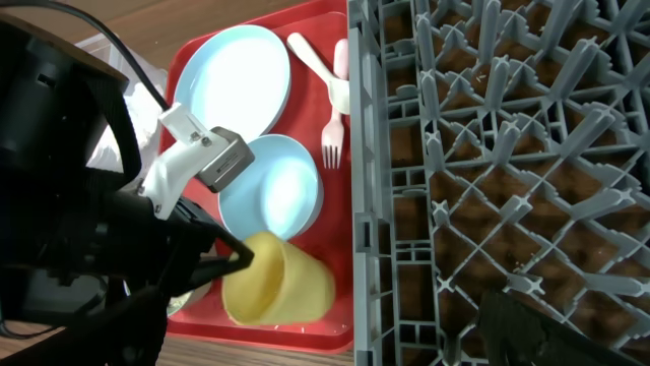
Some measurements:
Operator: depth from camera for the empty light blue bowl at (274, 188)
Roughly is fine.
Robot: 39 cm
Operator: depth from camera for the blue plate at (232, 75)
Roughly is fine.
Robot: 46 cm
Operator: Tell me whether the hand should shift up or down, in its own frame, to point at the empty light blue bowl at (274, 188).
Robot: down
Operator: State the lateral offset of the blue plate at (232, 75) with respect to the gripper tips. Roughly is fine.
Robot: left 13 cm
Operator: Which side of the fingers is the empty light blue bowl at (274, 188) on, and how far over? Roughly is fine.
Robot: left 6 cm
